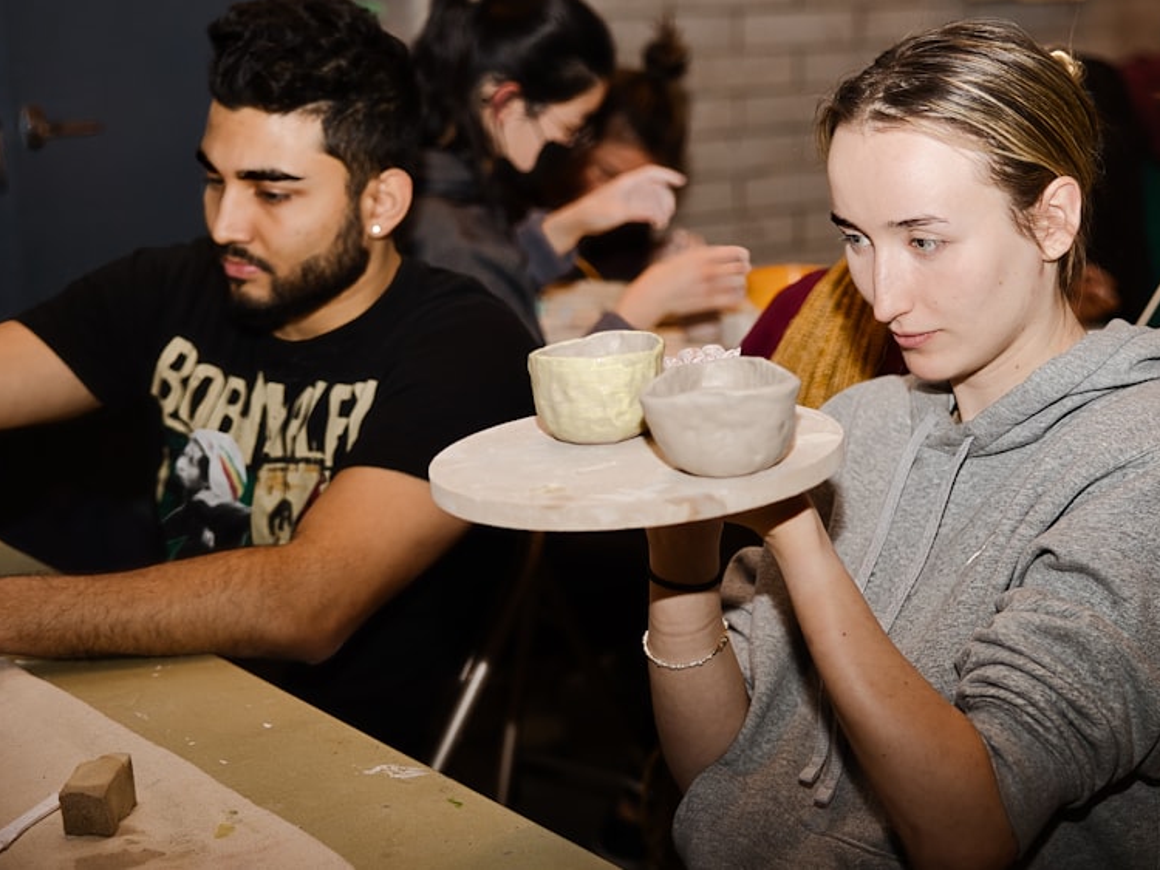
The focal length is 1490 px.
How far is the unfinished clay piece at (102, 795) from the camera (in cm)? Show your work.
Edges: (101, 755), (101, 838)
Real size ≈ 6.0 cm
Size in the image = 838 − 755 = 83 px
Distance = focal length × real size ÷ size in the image = 1490 × 6.0 ÷ 83 = 107.7 cm
